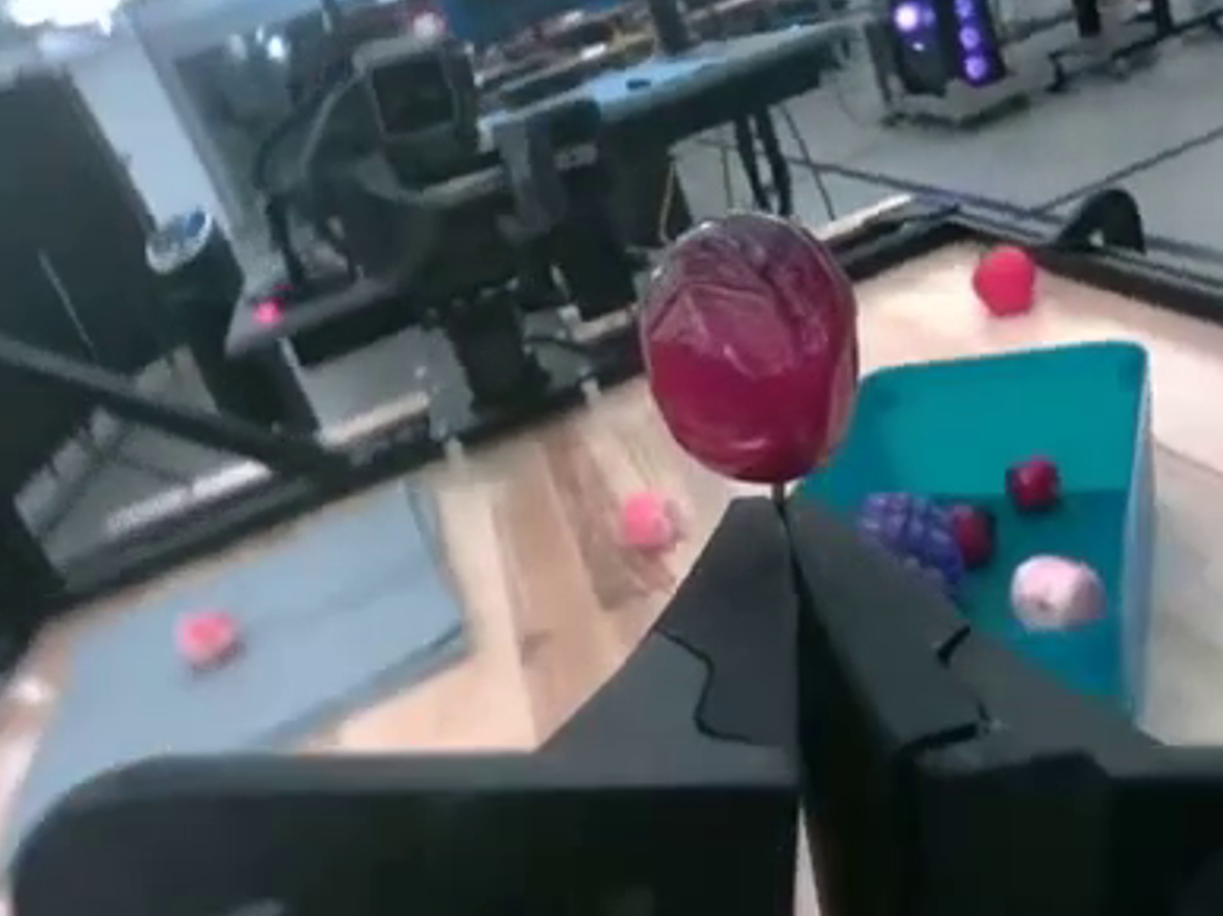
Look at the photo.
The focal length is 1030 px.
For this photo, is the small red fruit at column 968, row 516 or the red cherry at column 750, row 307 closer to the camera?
red cherry
